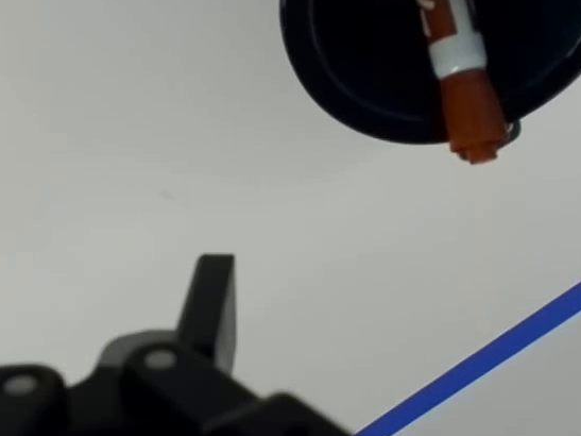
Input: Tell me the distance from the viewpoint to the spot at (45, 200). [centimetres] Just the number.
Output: 37.6
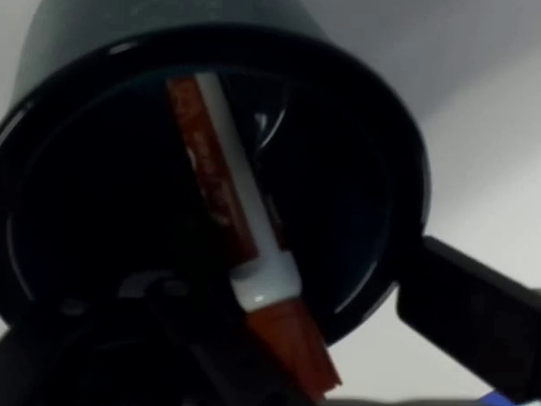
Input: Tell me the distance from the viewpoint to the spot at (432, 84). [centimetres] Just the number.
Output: 24.9
